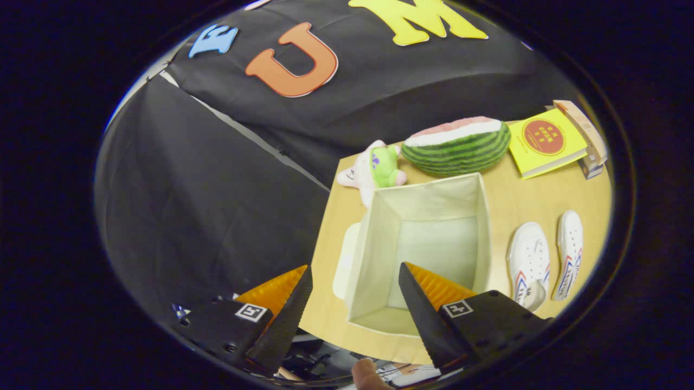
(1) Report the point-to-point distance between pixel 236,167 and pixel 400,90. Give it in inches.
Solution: 30.3 inches
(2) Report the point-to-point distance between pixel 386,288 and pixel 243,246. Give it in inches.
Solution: 27.2 inches
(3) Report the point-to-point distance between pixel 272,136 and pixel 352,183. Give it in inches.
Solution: 20.8 inches
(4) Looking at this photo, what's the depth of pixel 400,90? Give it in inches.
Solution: 17.7 inches
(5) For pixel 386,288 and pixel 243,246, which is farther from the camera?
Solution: pixel 243,246
